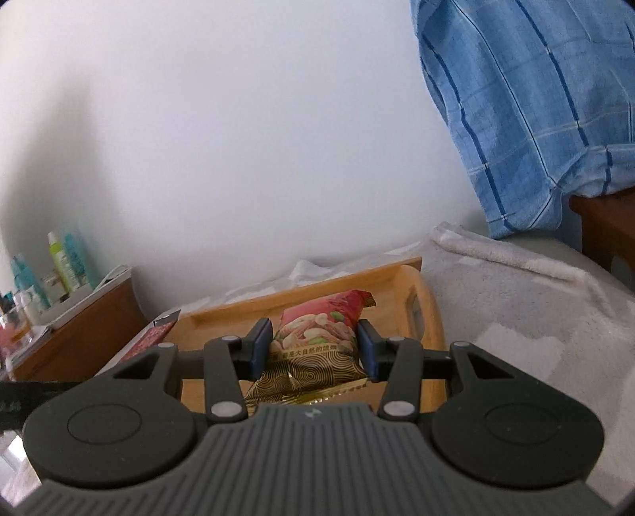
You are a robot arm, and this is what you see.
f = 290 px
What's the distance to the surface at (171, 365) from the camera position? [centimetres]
Estimated at 7.3cm.
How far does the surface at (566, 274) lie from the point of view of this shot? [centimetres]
The camera is 21.6cm from the surface at (566, 274).
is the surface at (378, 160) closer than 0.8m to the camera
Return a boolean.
true
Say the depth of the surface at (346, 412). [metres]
0.056m or so.
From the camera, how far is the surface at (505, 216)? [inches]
Its depth is about 15.8in.
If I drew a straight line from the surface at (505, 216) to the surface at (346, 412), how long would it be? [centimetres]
I get 46.7cm.
